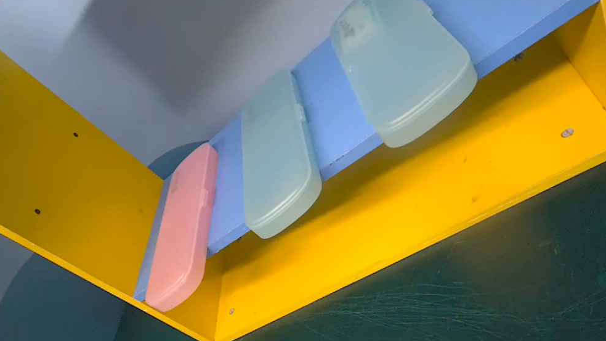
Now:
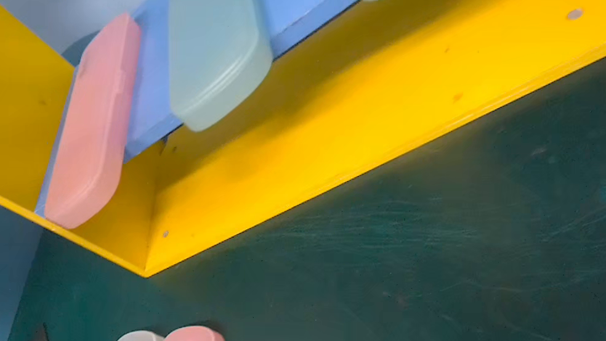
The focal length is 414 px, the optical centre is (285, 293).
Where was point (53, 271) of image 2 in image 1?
out of view
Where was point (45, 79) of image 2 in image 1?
[142, 193]
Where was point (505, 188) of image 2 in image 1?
[518, 275]
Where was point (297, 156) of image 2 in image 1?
[343, 247]
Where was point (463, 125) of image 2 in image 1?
[481, 221]
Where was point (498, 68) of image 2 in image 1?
[508, 176]
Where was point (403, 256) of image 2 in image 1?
[434, 331]
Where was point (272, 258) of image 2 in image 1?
[323, 333]
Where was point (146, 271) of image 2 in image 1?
out of view
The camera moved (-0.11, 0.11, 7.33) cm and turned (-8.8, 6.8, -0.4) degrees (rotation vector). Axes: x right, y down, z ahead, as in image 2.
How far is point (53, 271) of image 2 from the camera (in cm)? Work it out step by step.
Match in image 1: out of view, so can't triangulate
Estimated depth ≈ 67.9 cm
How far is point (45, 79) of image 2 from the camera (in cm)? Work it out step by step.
Match in image 1: (142, 193)
Lens distortion: small, but non-square pixels can throw off triangulation
Estimated depth ≈ 44.6 cm
